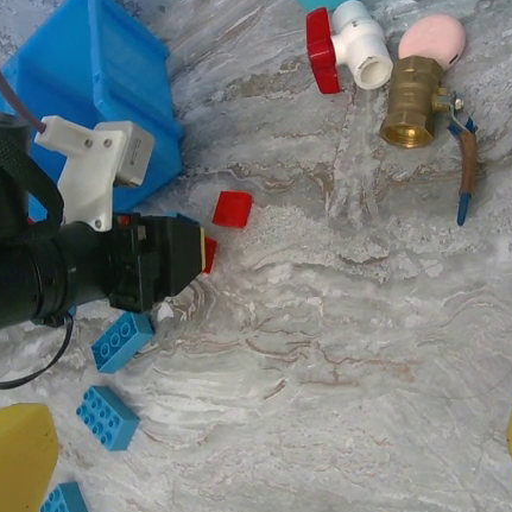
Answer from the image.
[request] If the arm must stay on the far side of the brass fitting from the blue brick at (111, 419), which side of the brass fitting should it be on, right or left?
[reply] right
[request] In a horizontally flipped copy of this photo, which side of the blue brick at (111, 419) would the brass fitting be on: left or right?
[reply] left
